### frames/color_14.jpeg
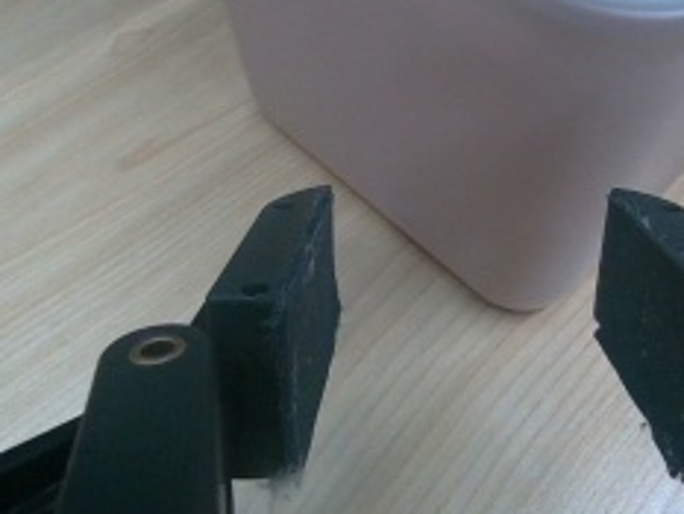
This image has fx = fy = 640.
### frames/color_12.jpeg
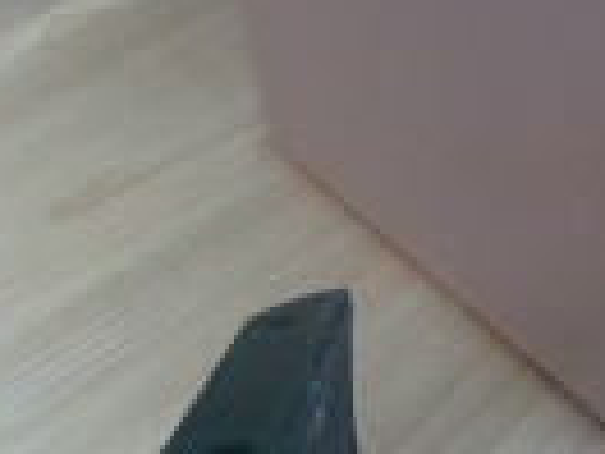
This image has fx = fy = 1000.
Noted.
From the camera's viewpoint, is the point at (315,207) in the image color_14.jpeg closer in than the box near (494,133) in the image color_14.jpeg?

yes

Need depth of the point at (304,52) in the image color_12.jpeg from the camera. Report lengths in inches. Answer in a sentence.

By my estimate, the point at (304,52) in the image color_12.jpeg is 8.5 inches from the camera.

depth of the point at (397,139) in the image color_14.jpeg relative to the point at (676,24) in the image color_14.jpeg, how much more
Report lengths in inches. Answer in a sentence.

From the camera, the point at (397,139) in the image color_14.jpeg is more distant than the point at (676,24) in the image color_14.jpeg by 3.1 inches.

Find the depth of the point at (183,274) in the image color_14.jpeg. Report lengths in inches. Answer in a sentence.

The point at (183,274) in the image color_14.jpeg sits 8.7 inches from the camera.

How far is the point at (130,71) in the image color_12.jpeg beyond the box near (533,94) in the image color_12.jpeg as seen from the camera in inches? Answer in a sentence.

Subtracting the depth of the box near (533,94) in the image color_12.jpeg from that of the point at (130,71) in the image color_12.jpeg gives 5.0 inches.

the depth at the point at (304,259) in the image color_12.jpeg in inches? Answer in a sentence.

The depth of the point at (304,259) in the image color_12.jpeg is 9.4 inches.

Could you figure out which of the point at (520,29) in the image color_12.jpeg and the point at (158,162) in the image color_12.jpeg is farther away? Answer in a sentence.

As for the point at (520,29) in the image color_12.jpeg and the point at (158,162) in the image color_12.jpeg, the farther away is the point at (158,162) in the image color_12.jpeg.

